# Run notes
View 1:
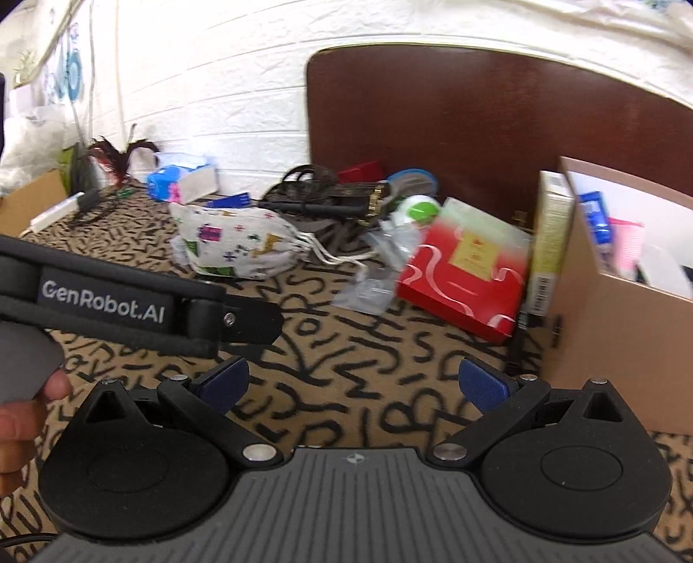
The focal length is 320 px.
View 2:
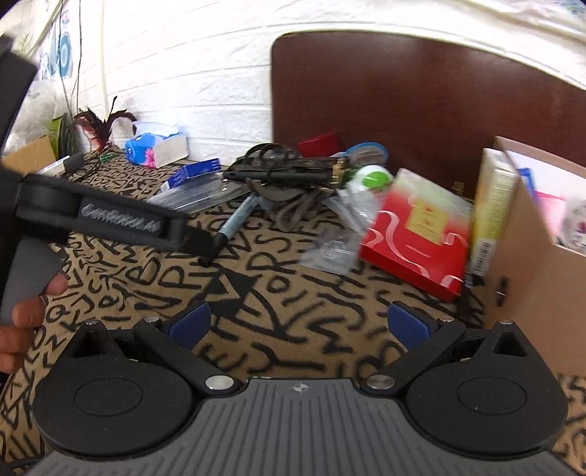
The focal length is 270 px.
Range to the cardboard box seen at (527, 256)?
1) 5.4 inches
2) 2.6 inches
1)
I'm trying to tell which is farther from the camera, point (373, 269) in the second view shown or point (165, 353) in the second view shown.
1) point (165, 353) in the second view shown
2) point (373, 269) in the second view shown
2)
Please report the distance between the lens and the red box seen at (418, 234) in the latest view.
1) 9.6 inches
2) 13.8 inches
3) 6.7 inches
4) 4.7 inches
1)
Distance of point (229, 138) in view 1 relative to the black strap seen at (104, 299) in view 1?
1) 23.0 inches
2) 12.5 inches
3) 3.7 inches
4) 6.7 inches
1)
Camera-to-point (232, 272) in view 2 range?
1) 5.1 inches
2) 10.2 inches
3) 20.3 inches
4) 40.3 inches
2)
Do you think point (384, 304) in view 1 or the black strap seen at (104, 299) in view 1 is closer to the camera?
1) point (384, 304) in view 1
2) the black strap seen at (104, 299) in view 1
2)
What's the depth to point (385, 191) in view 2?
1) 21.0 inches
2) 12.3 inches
2)
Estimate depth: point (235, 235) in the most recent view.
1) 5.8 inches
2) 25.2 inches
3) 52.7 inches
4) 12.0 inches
4)
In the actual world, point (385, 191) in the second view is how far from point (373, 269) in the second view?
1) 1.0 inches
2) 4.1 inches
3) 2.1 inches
2)
